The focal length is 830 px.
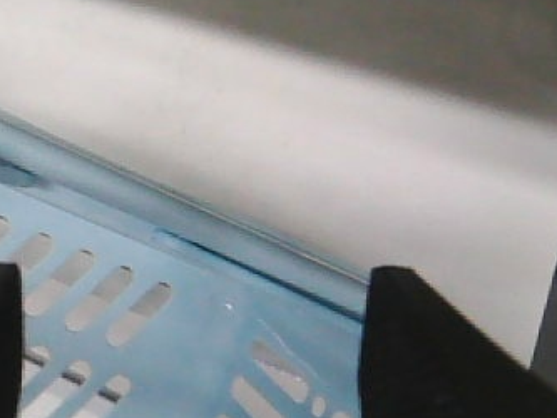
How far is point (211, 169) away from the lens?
0.404 m

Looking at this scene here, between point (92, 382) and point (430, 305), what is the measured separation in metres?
0.275

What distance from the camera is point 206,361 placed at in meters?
0.361

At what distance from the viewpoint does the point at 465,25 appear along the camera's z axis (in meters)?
0.442

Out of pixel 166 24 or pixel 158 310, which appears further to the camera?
pixel 166 24

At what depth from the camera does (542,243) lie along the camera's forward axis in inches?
14.97

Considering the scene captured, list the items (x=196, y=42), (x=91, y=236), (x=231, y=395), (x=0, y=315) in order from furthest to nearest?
(x=196, y=42) → (x=91, y=236) → (x=231, y=395) → (x=0, y=315)

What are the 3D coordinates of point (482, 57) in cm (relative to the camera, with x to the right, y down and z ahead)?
(10.4, -7.8, 43.2)

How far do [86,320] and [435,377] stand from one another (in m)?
0.299

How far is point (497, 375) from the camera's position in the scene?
3.64 inches

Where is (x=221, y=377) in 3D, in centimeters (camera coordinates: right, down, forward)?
(-2.4, 7.0, 35.8)

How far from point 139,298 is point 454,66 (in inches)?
7.77

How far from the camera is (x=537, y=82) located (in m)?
0.422

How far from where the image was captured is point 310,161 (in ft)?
1.327

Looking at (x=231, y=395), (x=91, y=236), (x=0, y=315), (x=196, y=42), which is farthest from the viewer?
(x=196, y=42)

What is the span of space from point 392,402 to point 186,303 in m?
0.276

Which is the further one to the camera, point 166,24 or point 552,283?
point 166,24

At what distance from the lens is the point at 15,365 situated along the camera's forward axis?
10.0cm

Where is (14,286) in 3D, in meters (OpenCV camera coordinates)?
(-0.035, 0.010, 0.108)

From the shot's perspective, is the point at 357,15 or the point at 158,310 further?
the point at 357,15

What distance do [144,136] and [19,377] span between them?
316 millimetres

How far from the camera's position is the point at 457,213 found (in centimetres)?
38.9

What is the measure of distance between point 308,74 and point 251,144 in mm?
52
